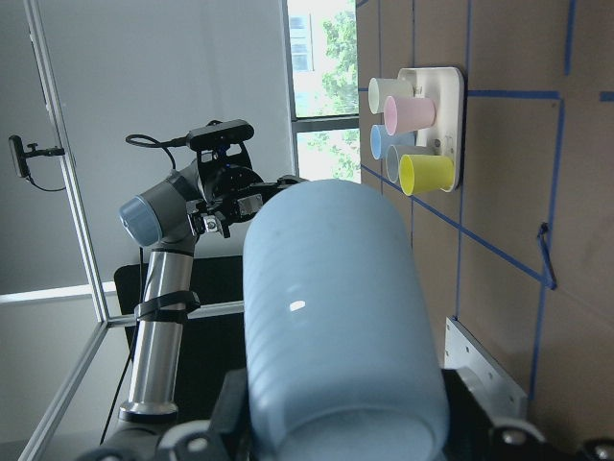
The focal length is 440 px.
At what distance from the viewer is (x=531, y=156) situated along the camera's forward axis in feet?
1.941

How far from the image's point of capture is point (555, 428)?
1.969 ft

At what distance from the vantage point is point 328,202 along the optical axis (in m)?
0.150

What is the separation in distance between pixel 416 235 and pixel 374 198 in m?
0.920

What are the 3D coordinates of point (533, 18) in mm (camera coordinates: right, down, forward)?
(277, -261, 552)

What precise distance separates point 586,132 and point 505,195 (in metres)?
0.185

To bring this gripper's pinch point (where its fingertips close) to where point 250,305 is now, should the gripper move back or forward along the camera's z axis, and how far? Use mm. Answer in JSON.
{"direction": "back", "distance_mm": 18}

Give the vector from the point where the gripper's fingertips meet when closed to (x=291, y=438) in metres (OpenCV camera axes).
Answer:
(-0.016, -0.006, -0.047)

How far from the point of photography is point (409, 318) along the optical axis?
0.127m

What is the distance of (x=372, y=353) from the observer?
115mm

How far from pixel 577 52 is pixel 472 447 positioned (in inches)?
20.26

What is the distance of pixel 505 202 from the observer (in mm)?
665

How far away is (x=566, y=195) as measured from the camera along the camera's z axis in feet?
1.746

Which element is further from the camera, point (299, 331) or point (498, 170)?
point (498, 170)

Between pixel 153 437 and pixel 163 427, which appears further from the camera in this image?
pixel 163 427

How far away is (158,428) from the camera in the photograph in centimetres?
67.6

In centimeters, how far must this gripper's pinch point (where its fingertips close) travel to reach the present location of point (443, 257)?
79.4

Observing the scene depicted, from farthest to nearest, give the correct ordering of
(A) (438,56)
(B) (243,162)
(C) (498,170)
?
1. (A) (438,56)
2. (C) (498,170)
3. (B) (243,162)

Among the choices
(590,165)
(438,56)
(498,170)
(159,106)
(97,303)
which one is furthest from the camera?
(159,106)

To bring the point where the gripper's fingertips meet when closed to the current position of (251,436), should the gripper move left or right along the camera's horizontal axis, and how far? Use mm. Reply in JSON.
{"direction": "left", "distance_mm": 28}

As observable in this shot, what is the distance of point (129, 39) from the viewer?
7.300 feet

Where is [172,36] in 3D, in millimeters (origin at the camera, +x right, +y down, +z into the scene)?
(-712, -972, 2246)

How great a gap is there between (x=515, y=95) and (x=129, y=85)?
2157mm

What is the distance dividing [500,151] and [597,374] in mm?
325

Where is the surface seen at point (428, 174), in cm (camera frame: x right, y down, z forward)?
(20.7, -9.5, 79.2)

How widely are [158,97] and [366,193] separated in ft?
7.938

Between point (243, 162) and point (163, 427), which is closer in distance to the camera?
point (243, 162)
